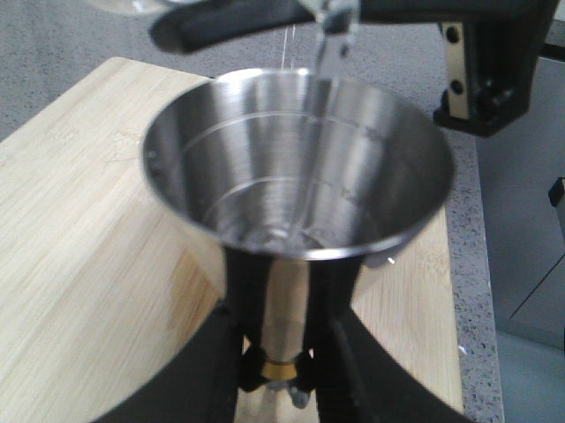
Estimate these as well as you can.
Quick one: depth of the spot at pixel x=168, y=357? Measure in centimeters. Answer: 18.4
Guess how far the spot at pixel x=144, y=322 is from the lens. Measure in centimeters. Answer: 19.4
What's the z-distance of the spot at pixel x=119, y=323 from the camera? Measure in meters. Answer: 0.193
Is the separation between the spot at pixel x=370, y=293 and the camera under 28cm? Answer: yes
